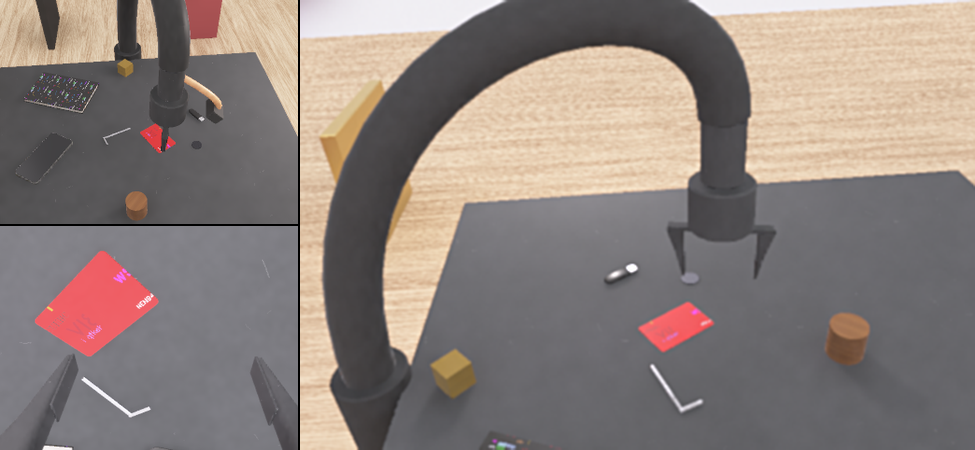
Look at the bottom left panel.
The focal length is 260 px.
Prompt: If you measured straight from point 271,234 to the card seen at 96,305 with a ruler, what would you get in cm?
Response: about 12.8 centimeters

Prompt: If you measured straight from the hex key seen at 113,401 to point 207,290 with a ruler, what would you get in cm?
Response: about 15.4 centimeters

Prompt: If you measured straight from point 210,257 to point 243,333 with a ruler, what would you get in cm?
Response: about 7.4 centimeters

